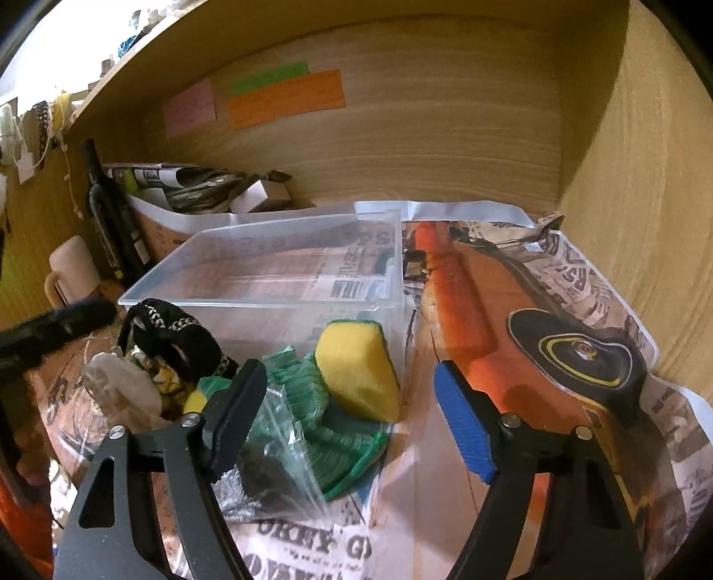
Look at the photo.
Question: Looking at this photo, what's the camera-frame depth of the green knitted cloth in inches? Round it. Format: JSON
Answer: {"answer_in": 5}

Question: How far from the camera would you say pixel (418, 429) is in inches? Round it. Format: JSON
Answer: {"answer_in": 6}

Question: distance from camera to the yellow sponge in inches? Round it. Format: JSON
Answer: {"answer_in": 5}

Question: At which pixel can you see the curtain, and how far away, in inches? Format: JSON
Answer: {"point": null, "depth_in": null}

